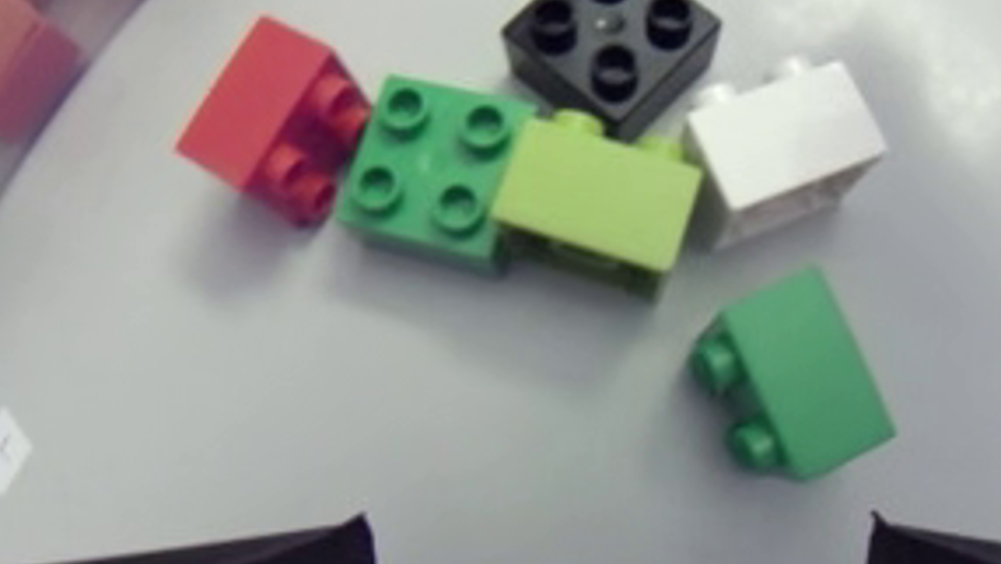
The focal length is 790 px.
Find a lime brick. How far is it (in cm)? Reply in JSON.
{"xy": [593, 201], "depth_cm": 13.0}
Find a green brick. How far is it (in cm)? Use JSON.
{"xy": [778, 362], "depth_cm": 12.7}
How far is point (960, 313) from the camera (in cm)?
16.1
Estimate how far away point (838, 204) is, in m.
0.163
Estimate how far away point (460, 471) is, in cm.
15.5
